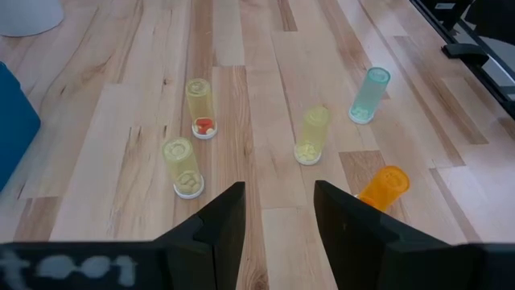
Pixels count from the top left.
After the wrist spins the camera half a turn around its viewing axis, where would the small orange translucent pill bottle @ (389, 184) be relative to the pale yellow pill bottle @ (178, 148): left or right?

Left.

In photo terms, if a rope tied to the small orange translucent pill bottle @ (389, 184) is pulled leftwards, does the small orange translucent pill bottle @ (389, 184) move away from the centre or toward the centre?

Toward the centre.

